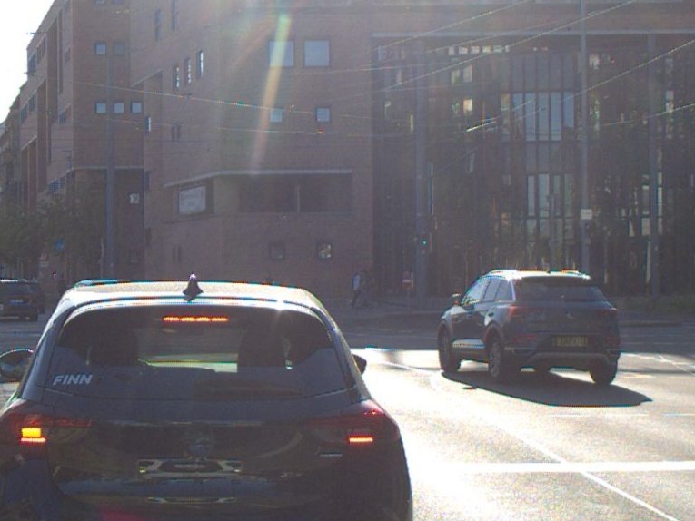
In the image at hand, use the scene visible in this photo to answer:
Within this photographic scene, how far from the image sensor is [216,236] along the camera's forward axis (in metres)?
75.6

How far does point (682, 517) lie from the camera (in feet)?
31.5

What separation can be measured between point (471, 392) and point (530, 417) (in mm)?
3287

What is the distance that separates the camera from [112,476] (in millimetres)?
5318

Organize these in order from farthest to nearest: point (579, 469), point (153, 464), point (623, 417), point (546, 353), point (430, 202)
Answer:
1. point (430, 202)
2. point (546, 353)
3. point (623, 417)
4. point (579, 469)
5. point (153, 464)

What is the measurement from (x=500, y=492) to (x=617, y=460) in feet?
6.76

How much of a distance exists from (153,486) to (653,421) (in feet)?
37.4

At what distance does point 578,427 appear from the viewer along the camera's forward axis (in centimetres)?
1505

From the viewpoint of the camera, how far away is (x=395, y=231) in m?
75.2

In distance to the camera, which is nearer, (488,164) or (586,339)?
(586,339)

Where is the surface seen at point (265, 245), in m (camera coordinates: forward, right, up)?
(74.68, -4.16, 0.74)

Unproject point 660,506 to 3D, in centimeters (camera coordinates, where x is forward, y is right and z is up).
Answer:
(1015, 210, -159)

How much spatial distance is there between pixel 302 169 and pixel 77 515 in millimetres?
69999

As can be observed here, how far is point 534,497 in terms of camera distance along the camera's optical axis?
10.2 meters

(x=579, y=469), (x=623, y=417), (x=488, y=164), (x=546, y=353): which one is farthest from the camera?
(x=488, y=164)

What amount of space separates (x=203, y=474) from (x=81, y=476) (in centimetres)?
44

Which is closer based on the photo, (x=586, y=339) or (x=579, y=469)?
(x=579, y=469)

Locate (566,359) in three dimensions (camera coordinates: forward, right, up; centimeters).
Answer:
(2027, 295, -129)

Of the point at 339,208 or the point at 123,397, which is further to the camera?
the point at 339,208

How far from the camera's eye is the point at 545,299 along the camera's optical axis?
67.3 feet

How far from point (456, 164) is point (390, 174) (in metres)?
3.53

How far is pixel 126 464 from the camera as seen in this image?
5.23 metres

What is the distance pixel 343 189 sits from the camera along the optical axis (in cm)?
7699
